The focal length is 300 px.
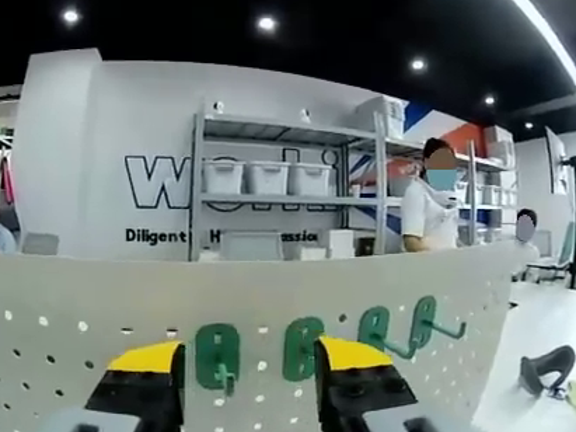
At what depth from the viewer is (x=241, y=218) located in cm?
259.1

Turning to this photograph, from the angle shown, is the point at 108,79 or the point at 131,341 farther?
the point at 108,79

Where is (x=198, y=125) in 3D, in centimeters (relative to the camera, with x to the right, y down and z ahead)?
(-59.0, -60.6, 185.1)

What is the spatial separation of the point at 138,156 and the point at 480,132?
4.89 m

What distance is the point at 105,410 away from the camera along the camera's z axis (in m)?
0.06

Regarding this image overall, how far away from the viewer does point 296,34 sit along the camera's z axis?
248.6 cm

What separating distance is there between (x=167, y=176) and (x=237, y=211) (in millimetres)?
687

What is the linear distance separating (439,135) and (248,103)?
8.706 feet

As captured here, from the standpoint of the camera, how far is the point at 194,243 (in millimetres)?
1993

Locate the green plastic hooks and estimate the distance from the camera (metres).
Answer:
[216, 356], 0.150 metres

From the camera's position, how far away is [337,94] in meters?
3.01

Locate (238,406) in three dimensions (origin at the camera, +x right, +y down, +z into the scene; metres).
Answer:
(-0.026, 0.120, 0.157)

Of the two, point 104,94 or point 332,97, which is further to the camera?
point 332,97

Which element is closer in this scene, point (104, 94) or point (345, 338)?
point (345, 338)

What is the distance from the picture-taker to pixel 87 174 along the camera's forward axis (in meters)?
2.08

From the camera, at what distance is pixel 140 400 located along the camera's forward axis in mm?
67

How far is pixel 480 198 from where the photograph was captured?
306.0 centimetres

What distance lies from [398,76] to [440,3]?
1280mm
